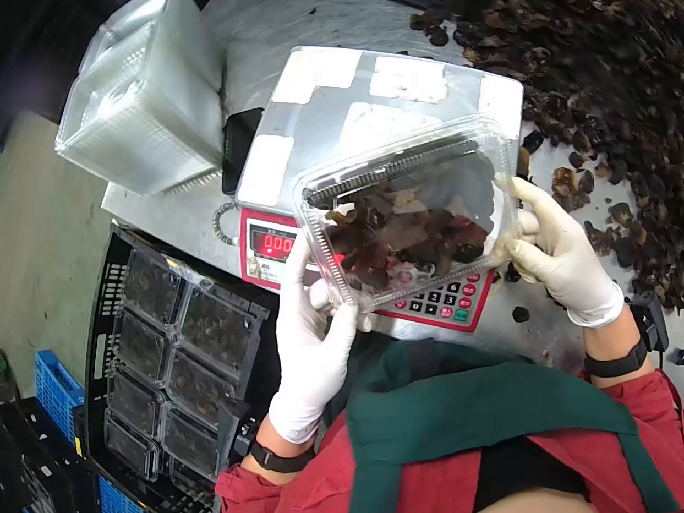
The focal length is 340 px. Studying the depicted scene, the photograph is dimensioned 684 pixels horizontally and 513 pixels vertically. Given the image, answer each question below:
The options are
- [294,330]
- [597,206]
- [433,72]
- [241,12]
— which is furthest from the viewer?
[241,12]

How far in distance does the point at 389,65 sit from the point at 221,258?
0.349 meters

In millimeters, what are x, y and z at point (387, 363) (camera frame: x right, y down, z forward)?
(52, 128, 389)

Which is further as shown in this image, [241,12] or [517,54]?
[241,12]

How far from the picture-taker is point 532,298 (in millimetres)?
400

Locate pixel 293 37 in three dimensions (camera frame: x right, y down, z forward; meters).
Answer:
(-0.100, -0.380, 0.504)

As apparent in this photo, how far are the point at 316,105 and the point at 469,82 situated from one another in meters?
0.176

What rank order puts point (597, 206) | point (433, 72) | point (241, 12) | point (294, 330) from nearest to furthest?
point (294, 330) < point (433, 72) < point (597, 206) < point (241, 12)

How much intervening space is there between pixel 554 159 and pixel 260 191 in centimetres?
40.3

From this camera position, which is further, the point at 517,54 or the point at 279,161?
the point at 517,54

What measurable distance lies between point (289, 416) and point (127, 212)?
0.489m

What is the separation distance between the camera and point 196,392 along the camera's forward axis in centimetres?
57.1

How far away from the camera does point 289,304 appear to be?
270 millimetres

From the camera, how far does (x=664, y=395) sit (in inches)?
8.16

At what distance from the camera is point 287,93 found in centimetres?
36.5

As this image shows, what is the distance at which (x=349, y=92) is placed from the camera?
1.157ft

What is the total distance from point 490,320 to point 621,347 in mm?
184

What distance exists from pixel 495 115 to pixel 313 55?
9.12 inches

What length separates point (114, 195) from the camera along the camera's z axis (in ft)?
1.800

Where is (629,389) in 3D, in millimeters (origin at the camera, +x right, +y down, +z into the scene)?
(278, 141, 226)

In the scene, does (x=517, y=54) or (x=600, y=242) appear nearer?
(x=600, y=242)

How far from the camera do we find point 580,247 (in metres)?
0.226

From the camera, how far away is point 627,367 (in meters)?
0.233
